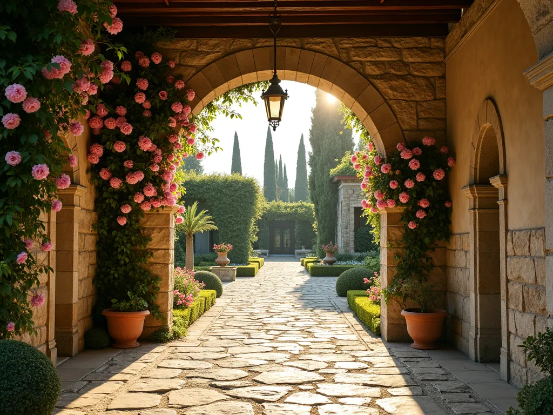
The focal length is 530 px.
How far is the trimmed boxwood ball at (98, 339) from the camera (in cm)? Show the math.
Edge pixels: (84, 338), (110, 338)
Physical size ≈ 31.2 cm
Size in the image = 110 − 84 = 26 px
Depth = focal length × physical size / size in the image = 530 × 31.2 / 26 = 636.0 cm
